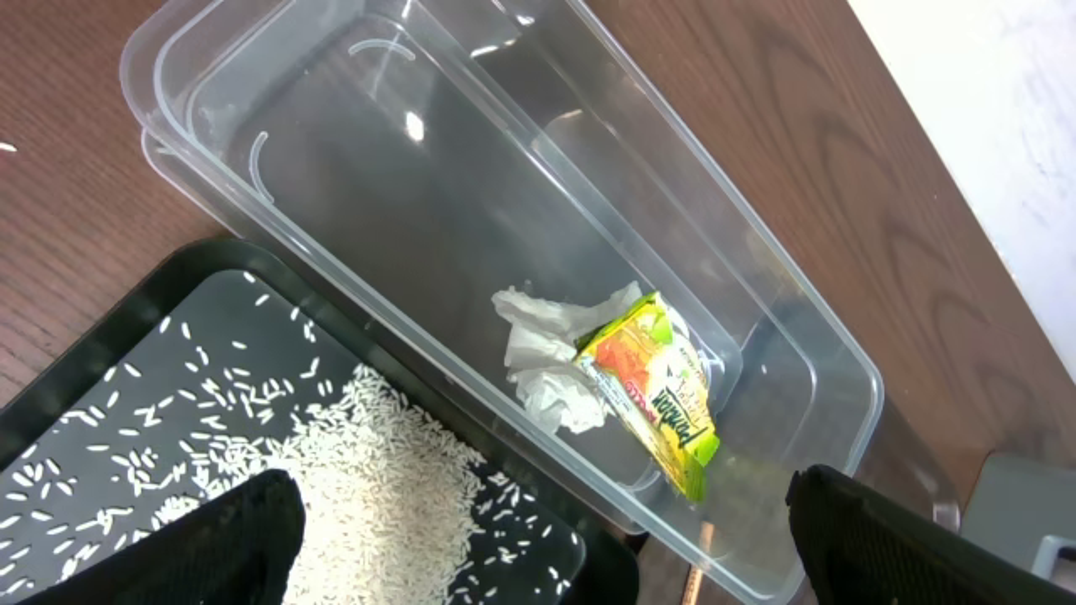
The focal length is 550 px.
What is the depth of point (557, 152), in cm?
29.8
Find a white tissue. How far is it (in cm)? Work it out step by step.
Pixel: (555, 389)
Edge pixels: (567, 305), (574, 431)
Span in the image = √((574 − 567)² + (431 − 305)²) = 126 px
True span ≈ 6.4 cm
Distance = focal length × true span / span in the image = 550 × 6.4 / 126 = 27.9 cm
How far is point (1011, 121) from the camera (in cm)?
42.9
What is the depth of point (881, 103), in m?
0.446
